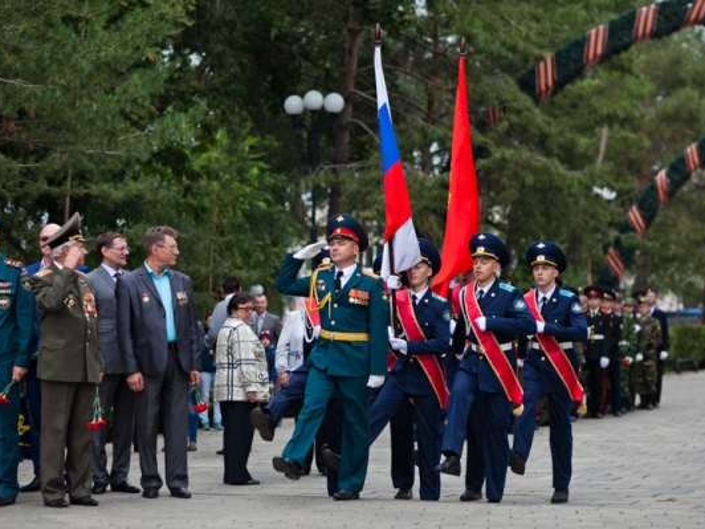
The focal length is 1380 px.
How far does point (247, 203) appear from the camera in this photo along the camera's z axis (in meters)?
25.8

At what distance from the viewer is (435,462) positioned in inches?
425

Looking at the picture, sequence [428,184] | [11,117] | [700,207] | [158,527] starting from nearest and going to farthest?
[158,527] → [11,117] → [428,184] → [700,207]

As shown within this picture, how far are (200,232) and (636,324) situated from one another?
7590 mm

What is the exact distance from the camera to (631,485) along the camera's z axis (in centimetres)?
1193

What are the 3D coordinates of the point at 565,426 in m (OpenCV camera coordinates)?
(1.67, 1.27, 10.82)

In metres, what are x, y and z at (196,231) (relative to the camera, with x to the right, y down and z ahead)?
(-2.31, -0.49, 20.43)

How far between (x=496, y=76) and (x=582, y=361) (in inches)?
299

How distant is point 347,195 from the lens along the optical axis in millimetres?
23015

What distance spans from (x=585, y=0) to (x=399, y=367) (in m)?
26.0

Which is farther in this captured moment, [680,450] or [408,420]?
[680,450]

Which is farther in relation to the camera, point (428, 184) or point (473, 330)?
point (428, 184)

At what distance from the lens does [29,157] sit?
14748mm

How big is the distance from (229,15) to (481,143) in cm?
529

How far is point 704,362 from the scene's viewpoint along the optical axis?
4066cm

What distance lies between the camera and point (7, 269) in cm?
1016

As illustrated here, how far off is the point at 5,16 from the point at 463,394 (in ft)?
19.1

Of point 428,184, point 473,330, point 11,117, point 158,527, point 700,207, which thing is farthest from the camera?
point 700,207

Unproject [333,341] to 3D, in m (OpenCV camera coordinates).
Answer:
(-0.15, 0.58, 10.48)

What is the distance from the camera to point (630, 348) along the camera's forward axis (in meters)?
22.9

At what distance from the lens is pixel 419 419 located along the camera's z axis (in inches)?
426

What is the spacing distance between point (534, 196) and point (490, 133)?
252cm
